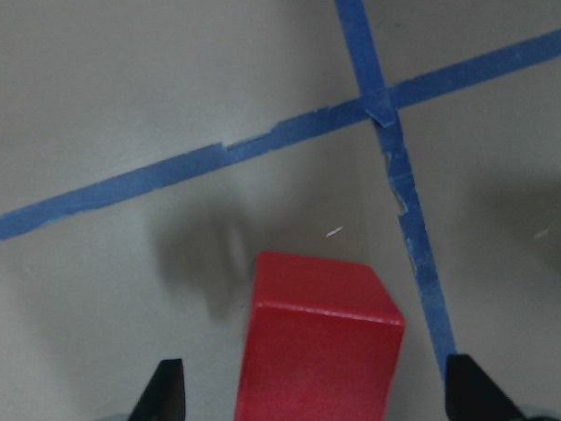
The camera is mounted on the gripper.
From the camera's viewpoint, the farther of the spot at pixel (555, 27) and the red block at pixel (318, 350) is the spot at pixel (555, 27).
The spot at pixel (281, 93) has a depth from the camera of 16.5 centimetres.
The distance separating the spot at pixel (341, 283) and the red block at pixel (318, 350) is roughly 3.0 centimetres.
The camera is separated from the spot at pixel (440, 327) by 19.0 centimetres.
The spot at pixel (168, 292) is at a depth of 18.2 centimetres.
